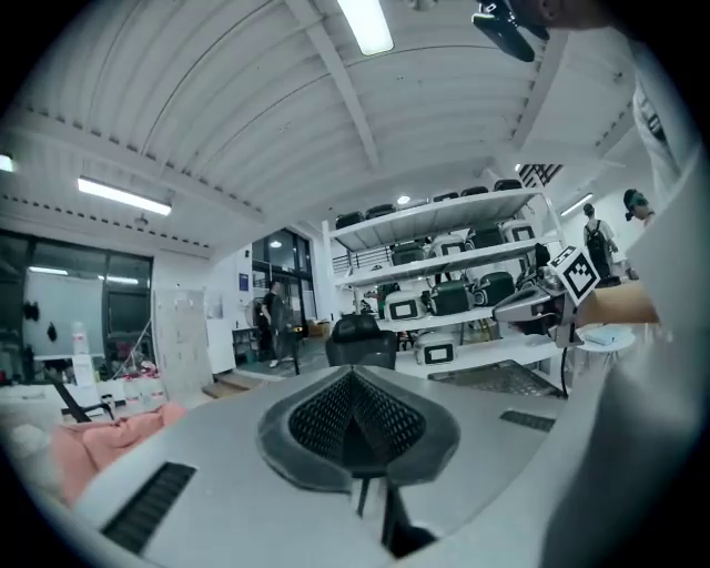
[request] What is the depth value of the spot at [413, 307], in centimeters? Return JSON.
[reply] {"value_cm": 126.7}
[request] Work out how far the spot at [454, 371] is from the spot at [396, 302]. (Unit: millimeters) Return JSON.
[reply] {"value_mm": 669}
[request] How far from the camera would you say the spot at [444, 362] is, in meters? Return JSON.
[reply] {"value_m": 1.100}
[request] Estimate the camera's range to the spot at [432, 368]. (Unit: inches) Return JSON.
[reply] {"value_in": 42.1}
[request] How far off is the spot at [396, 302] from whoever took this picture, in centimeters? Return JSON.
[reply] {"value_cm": 133.4}
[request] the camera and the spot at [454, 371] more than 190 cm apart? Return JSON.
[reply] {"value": false}
